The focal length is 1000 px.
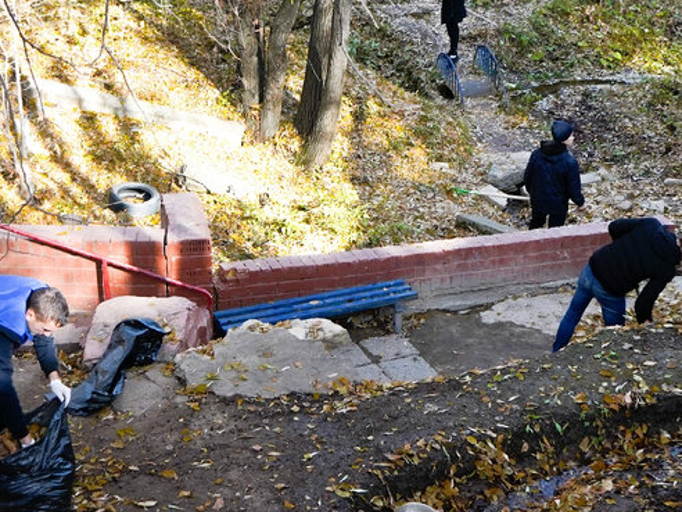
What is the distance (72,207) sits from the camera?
1063 centimetres

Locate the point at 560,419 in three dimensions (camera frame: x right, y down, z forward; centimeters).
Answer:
(141, 105, 665)

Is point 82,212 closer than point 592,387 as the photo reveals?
No

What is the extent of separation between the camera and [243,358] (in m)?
7.21

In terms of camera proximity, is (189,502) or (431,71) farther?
(431,71)

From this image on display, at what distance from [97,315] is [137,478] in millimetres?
2185

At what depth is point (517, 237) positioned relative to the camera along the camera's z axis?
1019cm

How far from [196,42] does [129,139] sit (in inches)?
118

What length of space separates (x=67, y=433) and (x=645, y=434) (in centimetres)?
386

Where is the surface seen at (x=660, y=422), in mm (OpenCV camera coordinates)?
(2128, 1104, 6933)

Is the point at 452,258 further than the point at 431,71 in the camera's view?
No

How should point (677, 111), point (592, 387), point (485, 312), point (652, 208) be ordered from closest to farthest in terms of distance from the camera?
point (592, 387)
point (485, 312)
point (652, 208)
point (677, 111)

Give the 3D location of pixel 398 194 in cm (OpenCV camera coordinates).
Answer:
(73, -80, 1298)

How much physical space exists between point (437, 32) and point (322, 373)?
11923 millimetres

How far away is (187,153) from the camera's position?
12230 millimetres

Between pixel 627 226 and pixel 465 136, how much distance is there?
26.6 ft

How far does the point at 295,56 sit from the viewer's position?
15.7 m

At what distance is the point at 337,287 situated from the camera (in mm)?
9332

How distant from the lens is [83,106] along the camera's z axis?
40.0 ft

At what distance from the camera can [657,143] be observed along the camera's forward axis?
1503 cm

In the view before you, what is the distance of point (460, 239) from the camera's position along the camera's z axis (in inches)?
396

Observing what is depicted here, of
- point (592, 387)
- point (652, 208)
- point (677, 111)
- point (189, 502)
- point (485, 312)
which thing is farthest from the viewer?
point (677, 111)

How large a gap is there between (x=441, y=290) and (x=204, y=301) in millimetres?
2471
